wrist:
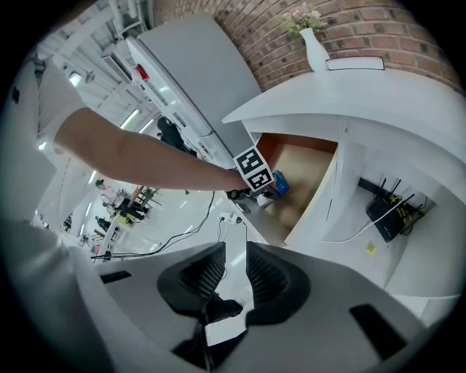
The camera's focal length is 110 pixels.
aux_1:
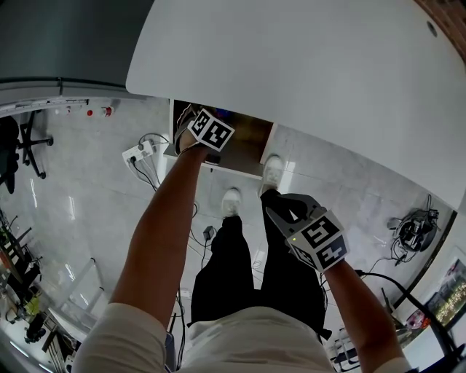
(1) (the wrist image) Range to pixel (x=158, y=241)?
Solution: 1.68m
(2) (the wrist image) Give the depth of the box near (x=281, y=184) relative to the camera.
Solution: 0.37m
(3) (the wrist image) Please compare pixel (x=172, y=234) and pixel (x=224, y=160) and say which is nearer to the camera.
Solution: pixel (x=224, y=160)
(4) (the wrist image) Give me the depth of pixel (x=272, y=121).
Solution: 0.26m
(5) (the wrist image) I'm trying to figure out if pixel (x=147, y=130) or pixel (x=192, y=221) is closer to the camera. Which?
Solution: pixel (x=192, y=221)
